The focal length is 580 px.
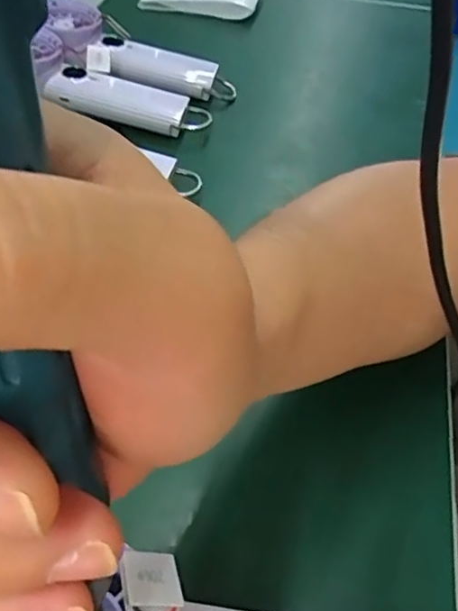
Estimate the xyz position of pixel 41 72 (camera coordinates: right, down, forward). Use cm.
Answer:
(-15.7, -19.4, 47.5)

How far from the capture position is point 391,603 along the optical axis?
269 millimetres

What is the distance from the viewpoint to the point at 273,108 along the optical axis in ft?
1.828

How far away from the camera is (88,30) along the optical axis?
524 mm

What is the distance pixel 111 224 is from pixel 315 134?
0.485 metres

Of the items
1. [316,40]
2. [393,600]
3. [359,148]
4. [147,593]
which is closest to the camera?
[147,593]

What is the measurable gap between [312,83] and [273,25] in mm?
136

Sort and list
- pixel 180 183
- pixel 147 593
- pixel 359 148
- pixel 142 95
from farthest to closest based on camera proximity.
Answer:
1. pixel 359 148
2. pixel 142 95
3. pixel 180 183
4. pixel 147 593

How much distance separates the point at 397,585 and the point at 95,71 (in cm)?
44.6

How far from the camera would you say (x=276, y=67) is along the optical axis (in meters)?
0.607

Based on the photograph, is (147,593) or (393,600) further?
(393,600)

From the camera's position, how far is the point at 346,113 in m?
0.579

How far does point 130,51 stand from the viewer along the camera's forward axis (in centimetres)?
53.5

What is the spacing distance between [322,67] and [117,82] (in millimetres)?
241

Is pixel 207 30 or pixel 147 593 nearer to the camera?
pixel 147 593

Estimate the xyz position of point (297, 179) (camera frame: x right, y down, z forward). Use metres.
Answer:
(0.057, -0.105, 0.483)

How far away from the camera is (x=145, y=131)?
50.0 cm

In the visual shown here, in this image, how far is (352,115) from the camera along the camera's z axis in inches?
22.66

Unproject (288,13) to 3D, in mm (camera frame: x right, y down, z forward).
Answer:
(74, -360, 710)

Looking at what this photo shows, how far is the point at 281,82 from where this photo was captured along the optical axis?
59.0 centimetres

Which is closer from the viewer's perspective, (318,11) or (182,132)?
(182,132)

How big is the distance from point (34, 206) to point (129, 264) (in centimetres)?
1.4

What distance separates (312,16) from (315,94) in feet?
0.575
